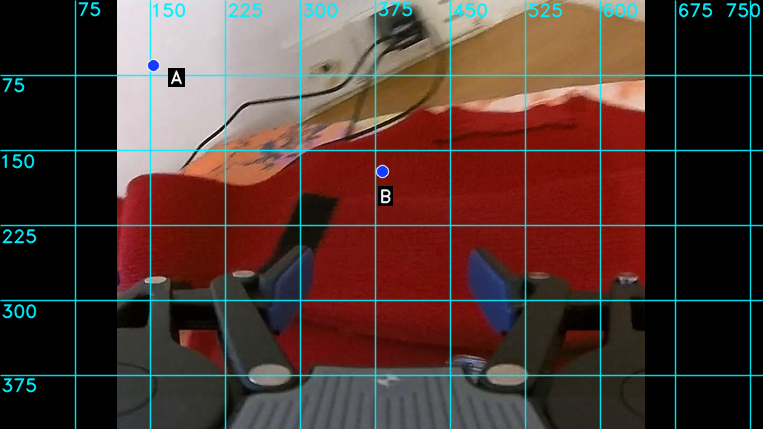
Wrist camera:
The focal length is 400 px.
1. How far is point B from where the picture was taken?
Around 13.2 inches
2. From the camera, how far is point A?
Around 15.8 inches
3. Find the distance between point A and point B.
Around 12.3 inches
